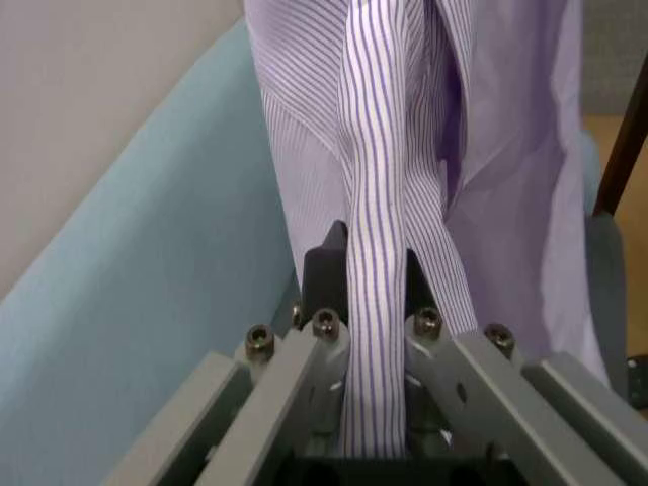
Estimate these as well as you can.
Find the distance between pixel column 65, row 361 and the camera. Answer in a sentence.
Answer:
It's roughly 41.9 centimetres from the lens.
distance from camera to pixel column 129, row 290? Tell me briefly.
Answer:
About 47.9 centimetres from the camera.
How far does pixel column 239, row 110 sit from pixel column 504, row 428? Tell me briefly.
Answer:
Around 63.8 centimetres.
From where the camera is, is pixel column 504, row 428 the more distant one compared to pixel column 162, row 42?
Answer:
No.
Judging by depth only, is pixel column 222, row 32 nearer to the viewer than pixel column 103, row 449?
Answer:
No.
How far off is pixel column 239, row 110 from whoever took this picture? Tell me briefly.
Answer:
Close to 63.2 centimetres.
